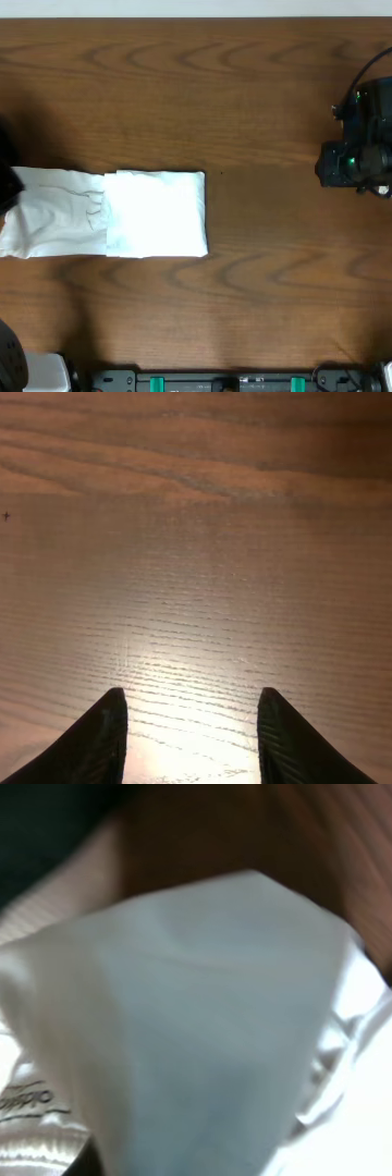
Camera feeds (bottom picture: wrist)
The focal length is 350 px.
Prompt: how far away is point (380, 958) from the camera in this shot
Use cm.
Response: 23.6

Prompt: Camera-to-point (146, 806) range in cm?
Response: 17.2

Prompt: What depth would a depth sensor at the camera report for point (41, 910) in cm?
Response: 17.4

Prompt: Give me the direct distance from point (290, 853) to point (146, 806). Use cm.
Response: 8.1

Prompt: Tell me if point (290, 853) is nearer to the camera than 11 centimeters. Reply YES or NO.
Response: NO.

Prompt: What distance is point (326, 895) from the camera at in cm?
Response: 21.3

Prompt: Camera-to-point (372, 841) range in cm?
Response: 21.0

